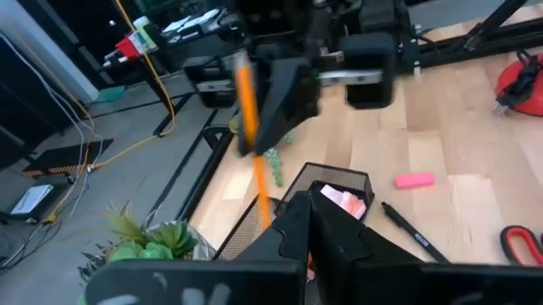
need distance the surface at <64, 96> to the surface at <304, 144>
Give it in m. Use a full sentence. The surface at <64, 96> and the surface at <304, 144> sit about 4.62 m from each other.
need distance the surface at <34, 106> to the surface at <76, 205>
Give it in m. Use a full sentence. The surface at <34, 106> and the surface at <76, 205> sit about 2.09 m from each other.
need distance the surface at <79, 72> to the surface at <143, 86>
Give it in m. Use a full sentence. The surface at <79, 72> and the surface at <143, 86> sit about 1.02 m from each other.
